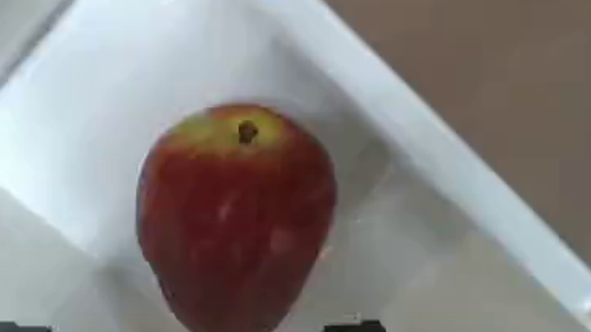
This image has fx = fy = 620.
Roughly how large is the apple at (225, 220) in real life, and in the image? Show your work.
Actual size ≈ 8.2 cm
Edges: (178, 319), (278, 113)
Size in the image = √((278 - 178)² + (319 - 113)²) = 229 px
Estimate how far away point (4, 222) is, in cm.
24.7
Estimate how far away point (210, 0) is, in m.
0.25
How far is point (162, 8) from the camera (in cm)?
24.9
